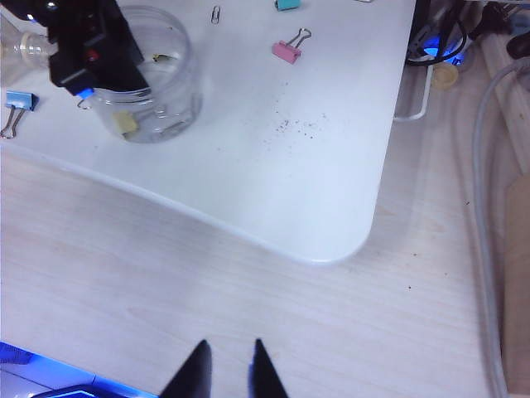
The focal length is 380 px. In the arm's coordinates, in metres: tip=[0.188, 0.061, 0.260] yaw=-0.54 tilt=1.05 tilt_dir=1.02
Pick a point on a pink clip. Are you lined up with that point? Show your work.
Pink clip: at (282, 49)
Going straight down, the gripper lands at: (254, 385)
Offset right in the picture ≈ 0.018 m
Offset up in the picture ≈ 0.304 m
Picture right, in the arm's axes = (cos(yaw), sin(yaw)) = (cos(-0.54), sin(-0.54)) = (0.858, -0.514)
Picture up, in the arm's axes = (-sin(yaw), cos(yaw)) = (0.514, 0.858)
Move = offset right × picture right + offset up × picture up = 0.018 × (0.858, -0.514) + 0.304 × (0.514, 0.858) = (0.172, 0.252) m
Goal = tip + move = (0.188, 0.061) + (0.172, 0.252) = (0.360, 0.313) m
Distance to move = √(0.172² + 0.252²) = 0.305 m
Lined up (within 0.02 m)? 0.305 ≥ 0.02, so no
